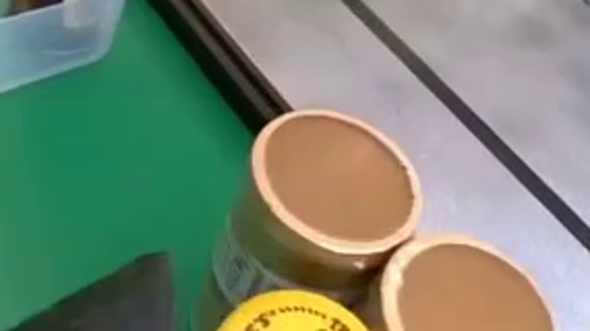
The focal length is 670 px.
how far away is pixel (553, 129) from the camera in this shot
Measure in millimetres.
1912 millimetres.
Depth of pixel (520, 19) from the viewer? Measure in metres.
2.246 metres.
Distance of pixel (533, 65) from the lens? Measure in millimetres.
2091 millimetres.
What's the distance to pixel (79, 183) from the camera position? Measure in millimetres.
320 millimetres.
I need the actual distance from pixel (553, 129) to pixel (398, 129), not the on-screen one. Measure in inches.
20.9 inches.
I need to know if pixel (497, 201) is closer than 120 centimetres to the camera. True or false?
False.
